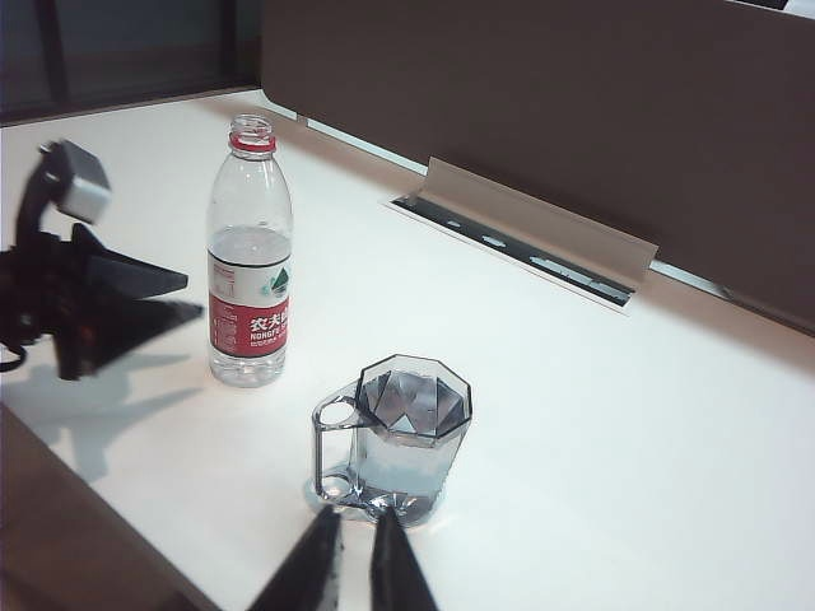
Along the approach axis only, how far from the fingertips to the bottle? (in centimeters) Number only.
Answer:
32.5
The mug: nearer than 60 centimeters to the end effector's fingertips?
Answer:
yes
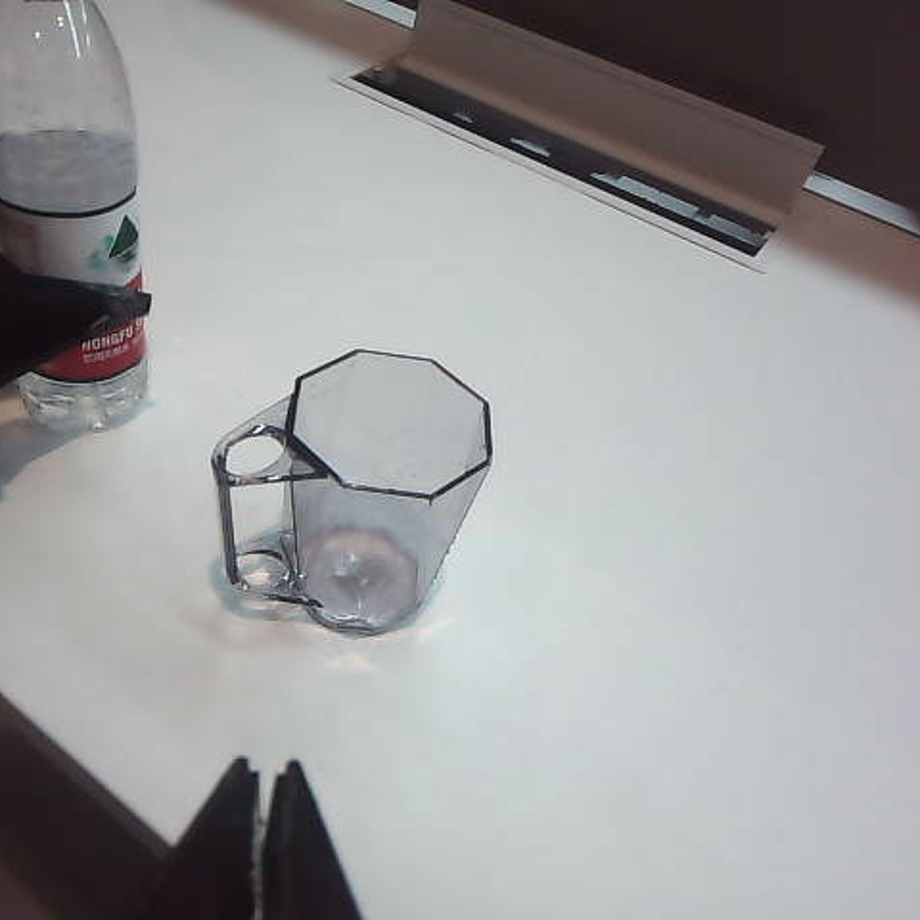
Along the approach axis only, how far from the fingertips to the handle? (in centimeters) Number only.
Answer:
20.6
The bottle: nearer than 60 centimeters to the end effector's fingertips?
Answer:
yes
